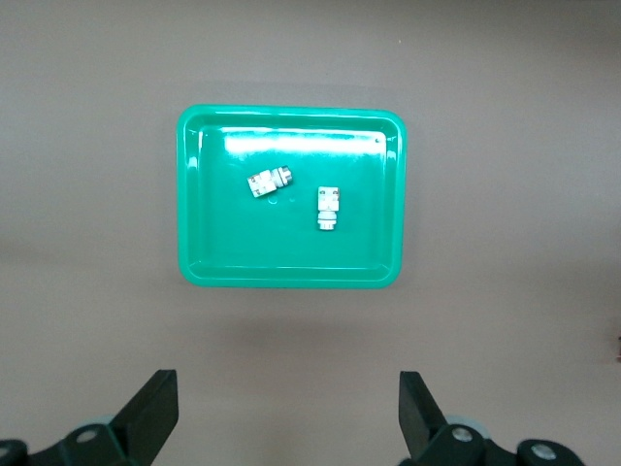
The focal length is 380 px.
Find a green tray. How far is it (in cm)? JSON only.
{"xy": [240, 238], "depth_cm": 58.2}
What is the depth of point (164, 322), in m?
0.592
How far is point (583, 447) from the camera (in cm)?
65.2
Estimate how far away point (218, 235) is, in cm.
58.0
